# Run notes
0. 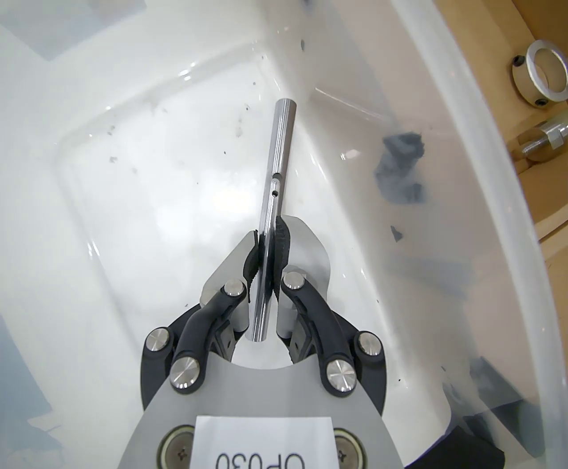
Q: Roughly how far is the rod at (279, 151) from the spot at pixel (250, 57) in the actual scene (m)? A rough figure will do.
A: Straight line: 0.07 m.
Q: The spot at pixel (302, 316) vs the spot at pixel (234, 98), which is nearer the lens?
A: The spot at pixel (302, 316) is closer.
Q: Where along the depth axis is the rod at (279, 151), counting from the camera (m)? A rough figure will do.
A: Its depth is about 0.14 m.
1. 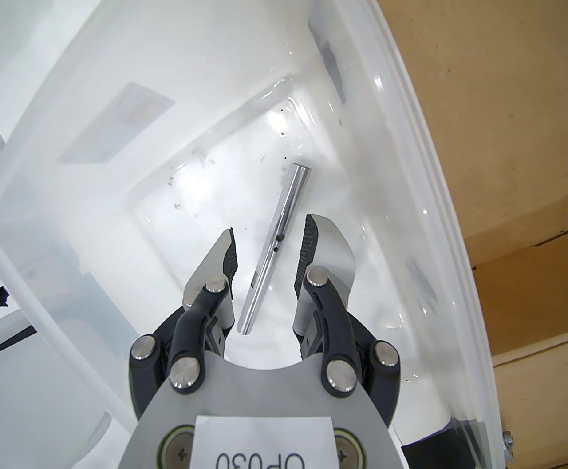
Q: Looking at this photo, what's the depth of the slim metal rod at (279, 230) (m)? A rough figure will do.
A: Maybe 0.16 m.
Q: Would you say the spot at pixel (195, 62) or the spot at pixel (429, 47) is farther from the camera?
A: The spot at pixel (195, 62) is farther.
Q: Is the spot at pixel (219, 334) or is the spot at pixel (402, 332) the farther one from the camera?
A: The spot at pixel (402, 332), by depth.
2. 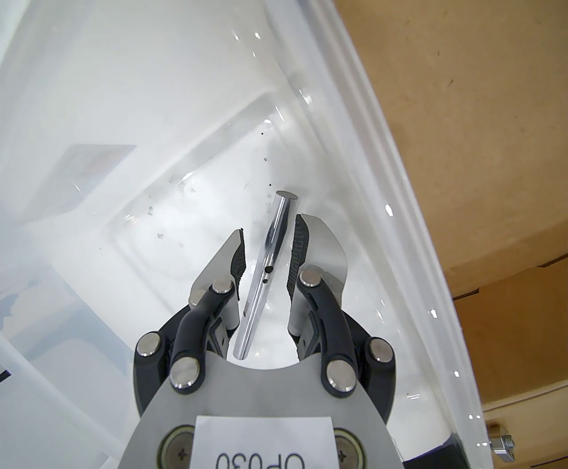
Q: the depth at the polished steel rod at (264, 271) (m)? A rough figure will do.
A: Looks like 0.14 m.
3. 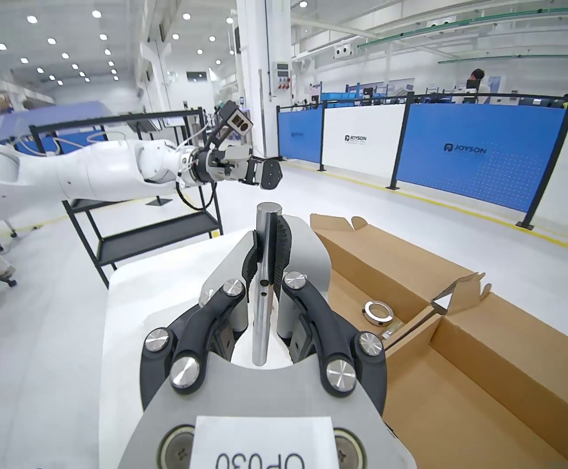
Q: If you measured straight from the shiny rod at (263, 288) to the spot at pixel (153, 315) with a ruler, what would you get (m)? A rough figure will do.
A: It's about 0.26 m.
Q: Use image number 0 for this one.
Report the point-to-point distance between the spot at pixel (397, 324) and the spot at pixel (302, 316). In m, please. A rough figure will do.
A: Straight line: 0.11 m.
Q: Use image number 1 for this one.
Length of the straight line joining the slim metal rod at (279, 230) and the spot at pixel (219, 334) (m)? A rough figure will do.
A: Somewhere around 0.09 m.
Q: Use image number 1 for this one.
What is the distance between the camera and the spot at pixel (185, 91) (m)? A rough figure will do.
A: 0.15 m, roughly.
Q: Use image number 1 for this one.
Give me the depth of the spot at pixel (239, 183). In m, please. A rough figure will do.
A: About 0.16 m.
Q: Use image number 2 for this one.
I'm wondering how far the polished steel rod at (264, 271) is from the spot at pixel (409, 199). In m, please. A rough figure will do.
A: I'd say 0.10 m.
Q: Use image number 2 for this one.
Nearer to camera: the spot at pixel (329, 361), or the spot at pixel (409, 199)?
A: The spot at pixel (329, 361) is closer.
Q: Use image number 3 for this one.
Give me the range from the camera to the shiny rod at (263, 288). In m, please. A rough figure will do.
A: The depth is 0.13 m.
